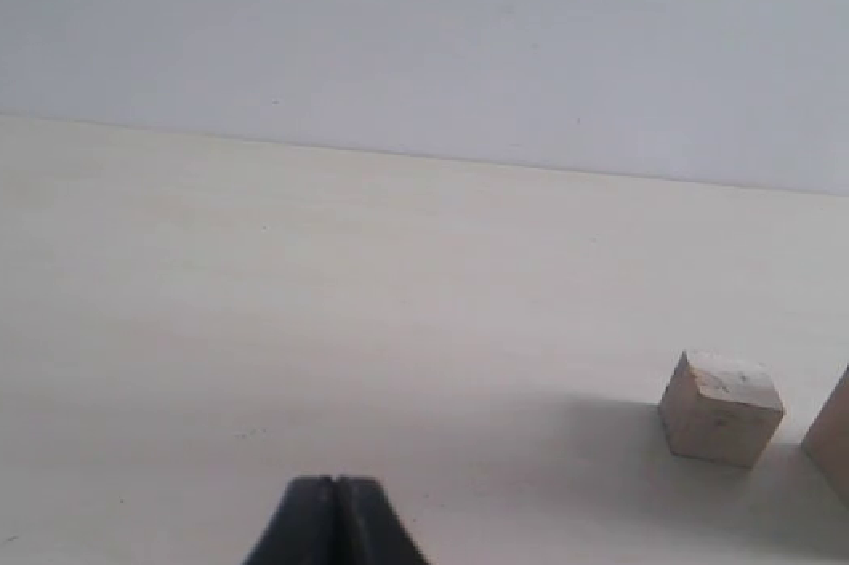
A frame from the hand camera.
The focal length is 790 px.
From the fingertips, the distance to the large cube at (833, 434) comes to 36.6 centimetres.
For the fingers to line up with the smallest cube at (720, 407), the hand should shift 18.2 centimetres right.
To be level with the smallest cube at (720, 407), the gripper must still advance 23.9 centimetres.
